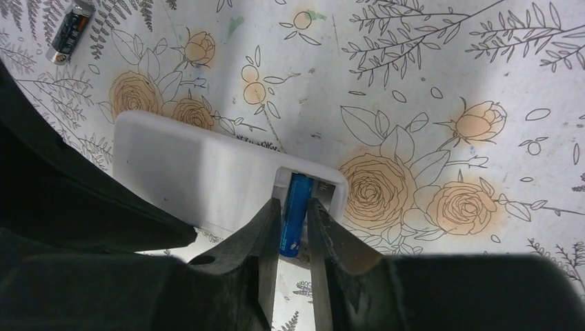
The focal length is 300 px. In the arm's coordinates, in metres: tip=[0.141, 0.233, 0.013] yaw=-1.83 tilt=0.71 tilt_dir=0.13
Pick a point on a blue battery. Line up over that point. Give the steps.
Blue battery: pixel (297, 189)
Where the gripper would land: (293, 205)
Error right in the picture ≈ 0.003 m
Error up in the picture ≈ 0.009 m
Picture right, in the arm's axes = (cos(yaw), sin(yaw)) = (cos(-1.83), sin(-1.83)) = (-0.256, -0.967)
Picture up, in the arm's axes = (-sin(yaw), cos(yaw)) = (0.967, -0.256)
Move = error right × picture right + error up × picture up = 0.003 × (-0.256, -0.967) + 0.009 × (0.967, -0.256) = (0.008, -0.005) m
Goal = tip + move = (0.141, 0.233) + (0.008, -0.005) = (0.149, 0.228) m
Length of the move = √(0.008² + (-0.005)²) = 0.009 m
Already lined up (within 0.02 m)? 0.009 < 0.02, so yes
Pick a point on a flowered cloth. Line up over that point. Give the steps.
Flowered cloth: pixel (414, 68)
Where the gripper would land: (293, 205)
Error right in the picture ≈ 0.052 m
Error up in the picture ≈ 0.065 m
Picture right, in the arm's axes = (cos(yaw), sin(yaw)) = (cos(-1.83), sin(-1.83)) = (-0.256, -0.967)
Picture up, in the arm's axes = (-sin(yaw), cos(yaw)) = (0.967, -0.256)
Move = error right × picture right + error up × picture up = 0.052 × (-0.256, -0.967) + 0.065 × (0.967, -0.256) = (0.050, -0.067) m
Goal = tip + move = (0.141, 0.233) + (0.050, -0.067) = (0.191, 0.166) m
Length of the move = √(0.050² + (-0.067)²) = 0.084 m
Already lined up (within 0.02 m)? 0.084 ≥ 0.02, so no
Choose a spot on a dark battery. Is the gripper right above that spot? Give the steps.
Dark battery: pixel (71, 31)
Where the gripper would land: (293, 205)
Error right in the picture ≈ -0.136 m
Error up in the picture ≈ 0.092 m
Picture right, in the arm's axes = (cos(yaw), sin(yaw)) = (cos(-1.83), sin(-1.83)) = (-0.256, -0.967)
Picture up, in the arm's axes = (-sin(yaw), cos(yaw)) = (0.967, -0.256)
Move = error right × picture right + error up × picture up = -0.136 × (-0.256, -0.967) + 0.092 × (0.967, -0.256) = (0.124, 0.108) m
Goal = tip + move = (0.141, 0.233) + (0.124, 0.108) = (0.265, 0.341) m
Length of the move = √(0.124² + 0.108²) = 0.164 m
Lined up (within 0.02 m)? 0.164 ≥ 0.02, so no
